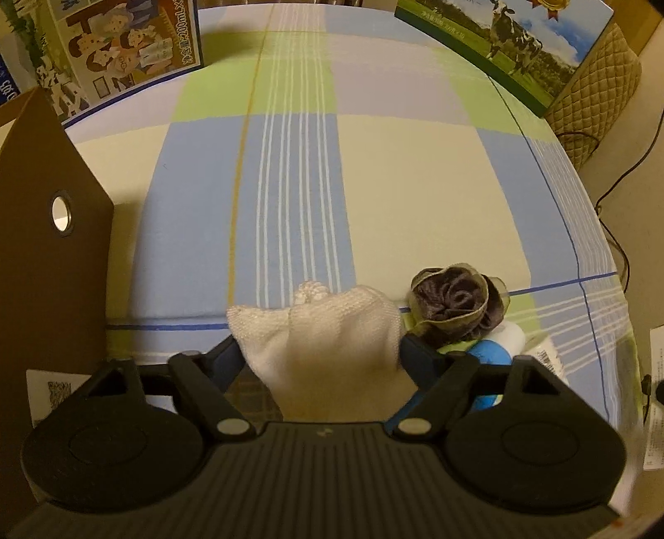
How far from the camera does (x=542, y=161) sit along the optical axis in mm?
269

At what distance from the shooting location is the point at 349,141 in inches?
9.27

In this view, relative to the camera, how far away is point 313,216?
0.205 m

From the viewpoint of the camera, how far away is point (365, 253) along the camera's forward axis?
7.84 inches

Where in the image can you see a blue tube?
(490,357)

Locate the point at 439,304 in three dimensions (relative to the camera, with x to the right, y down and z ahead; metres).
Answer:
(0.060, 0.022, 0.153)

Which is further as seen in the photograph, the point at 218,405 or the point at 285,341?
the point at 285,341

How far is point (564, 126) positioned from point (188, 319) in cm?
79.8

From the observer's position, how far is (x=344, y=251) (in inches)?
7.78

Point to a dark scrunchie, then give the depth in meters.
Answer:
[455,305], 0.149 meters

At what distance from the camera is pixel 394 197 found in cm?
21.9

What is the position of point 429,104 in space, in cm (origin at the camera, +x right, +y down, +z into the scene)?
(10.6, -16.0, 27.2)

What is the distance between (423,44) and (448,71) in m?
0.068

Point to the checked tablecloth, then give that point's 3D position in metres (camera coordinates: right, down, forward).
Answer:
(415, 187), at (0.069, -0.058, 0.226)

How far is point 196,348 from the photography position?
163mm

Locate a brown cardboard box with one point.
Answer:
(54, 257)

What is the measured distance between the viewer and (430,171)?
235 millimetres

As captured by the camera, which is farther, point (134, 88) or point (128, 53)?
point (134, 88)

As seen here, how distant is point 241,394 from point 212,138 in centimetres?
19.0

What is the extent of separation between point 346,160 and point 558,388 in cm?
20.6

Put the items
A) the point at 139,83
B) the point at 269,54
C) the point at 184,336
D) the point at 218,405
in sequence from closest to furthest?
the point at 218,405 < the point at 184,336 < the point at 139,83 < the point at 269,54

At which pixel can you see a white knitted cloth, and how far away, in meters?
(324, 336), 0.124 meters
